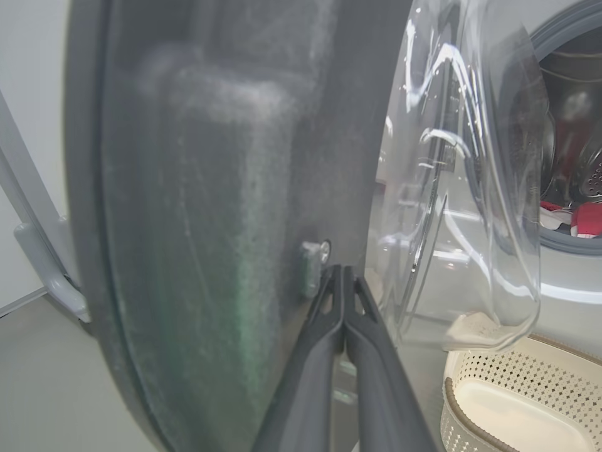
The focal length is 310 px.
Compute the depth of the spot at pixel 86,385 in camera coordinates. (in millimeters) 611 mm
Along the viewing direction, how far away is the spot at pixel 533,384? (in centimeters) 49.3 cm
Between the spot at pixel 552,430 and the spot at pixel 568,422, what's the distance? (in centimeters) 3.6 cm
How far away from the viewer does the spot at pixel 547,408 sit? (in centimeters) 48.2 cm
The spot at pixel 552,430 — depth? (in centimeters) 45.7 cm
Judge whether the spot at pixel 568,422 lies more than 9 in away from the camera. Yes
